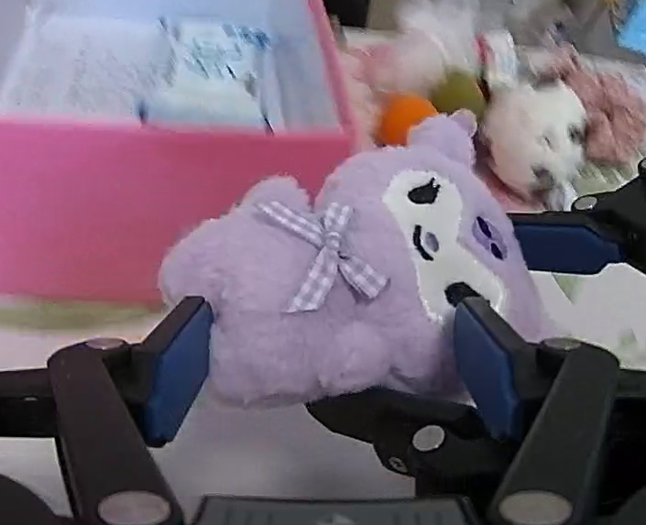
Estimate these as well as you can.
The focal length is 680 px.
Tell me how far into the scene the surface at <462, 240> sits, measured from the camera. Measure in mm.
176 millimetres from the camera.
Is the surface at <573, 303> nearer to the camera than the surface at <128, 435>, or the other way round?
The surface at <128, 435> sits closer.
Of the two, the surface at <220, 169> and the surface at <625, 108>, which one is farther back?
Farther: the surface at <625, 108>
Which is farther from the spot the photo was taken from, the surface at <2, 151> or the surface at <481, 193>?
The surface at <2, 151>.
